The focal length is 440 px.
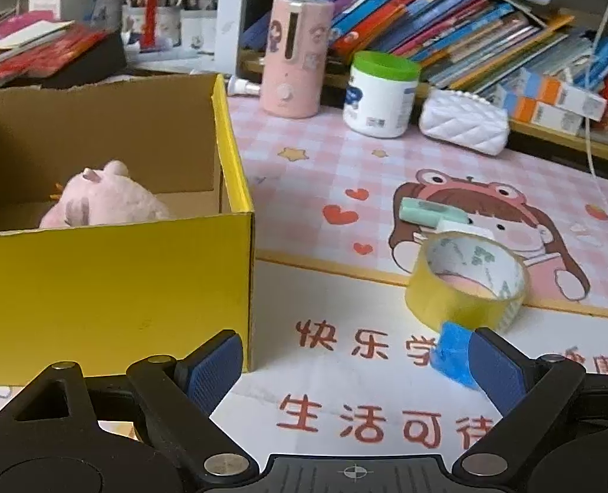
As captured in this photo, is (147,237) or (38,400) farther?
(147,237)

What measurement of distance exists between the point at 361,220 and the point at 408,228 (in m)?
0.045

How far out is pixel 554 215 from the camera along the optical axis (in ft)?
1.525

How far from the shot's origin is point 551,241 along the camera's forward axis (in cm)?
41.8

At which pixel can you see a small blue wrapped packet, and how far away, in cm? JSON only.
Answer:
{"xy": [453, 353], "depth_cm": 26.3}

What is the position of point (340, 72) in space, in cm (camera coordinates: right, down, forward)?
(5.3, -27.2, 65.1)

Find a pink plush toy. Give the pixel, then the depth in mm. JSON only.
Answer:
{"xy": [104, 197], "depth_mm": 235}

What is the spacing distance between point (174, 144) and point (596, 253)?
45.1 cm

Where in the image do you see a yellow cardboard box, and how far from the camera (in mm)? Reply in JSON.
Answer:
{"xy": [60, 283], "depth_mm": 184}

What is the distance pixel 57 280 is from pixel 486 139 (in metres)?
0.534

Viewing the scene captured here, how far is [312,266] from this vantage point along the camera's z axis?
0.348 m

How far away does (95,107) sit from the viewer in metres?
0.332

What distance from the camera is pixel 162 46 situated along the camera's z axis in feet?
2.485

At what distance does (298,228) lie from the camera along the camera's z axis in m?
0.385

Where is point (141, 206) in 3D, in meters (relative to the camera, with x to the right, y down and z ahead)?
(-0.095, -0.022, 0.243)

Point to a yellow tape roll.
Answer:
[465, 283]

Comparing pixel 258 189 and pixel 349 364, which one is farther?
pixel 258 189

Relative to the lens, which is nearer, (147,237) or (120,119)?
(147,237)

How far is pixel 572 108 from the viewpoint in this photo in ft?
1.889

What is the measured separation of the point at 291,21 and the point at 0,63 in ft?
1.527

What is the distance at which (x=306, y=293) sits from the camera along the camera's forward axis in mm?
325
